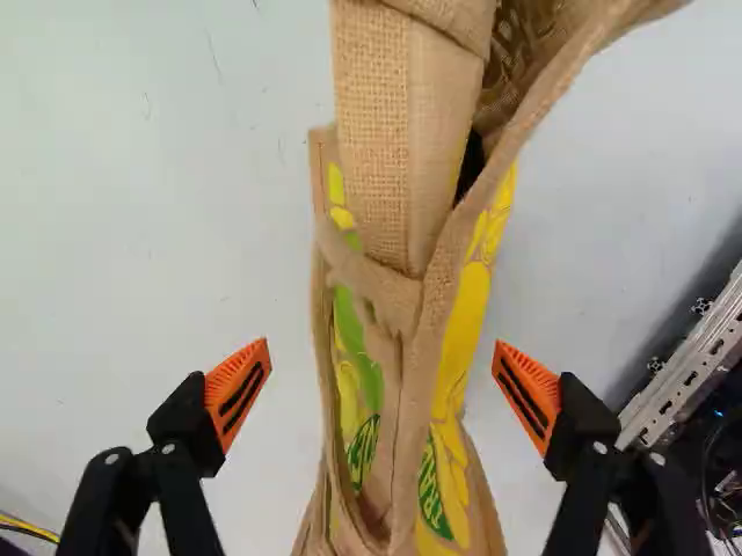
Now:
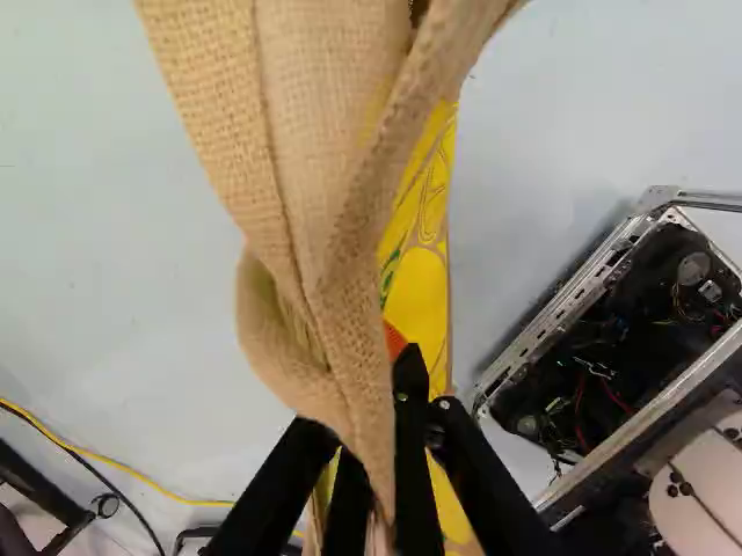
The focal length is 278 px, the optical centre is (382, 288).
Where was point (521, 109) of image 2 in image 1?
[614, 55]
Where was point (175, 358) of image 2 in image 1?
hidden
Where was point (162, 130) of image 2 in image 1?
[109, 201]
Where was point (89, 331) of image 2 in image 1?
[92, 453]
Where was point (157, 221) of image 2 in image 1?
[131, 318]
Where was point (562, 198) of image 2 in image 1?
[691, 175]
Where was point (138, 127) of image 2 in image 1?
[79, 205]
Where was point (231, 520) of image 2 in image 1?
on the gripper
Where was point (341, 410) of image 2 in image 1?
moved
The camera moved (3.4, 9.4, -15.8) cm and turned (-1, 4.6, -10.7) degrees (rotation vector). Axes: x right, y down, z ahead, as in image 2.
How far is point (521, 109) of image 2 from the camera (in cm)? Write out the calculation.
Match in image 1: (614, 55)
Lens distortion: too large to triangulate
Estimated depth ≈ 46.1 cm
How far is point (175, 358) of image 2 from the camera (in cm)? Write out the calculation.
Match in image 1: hidden, so can't triangulate
Estimated depth ≈ 64.1 cm
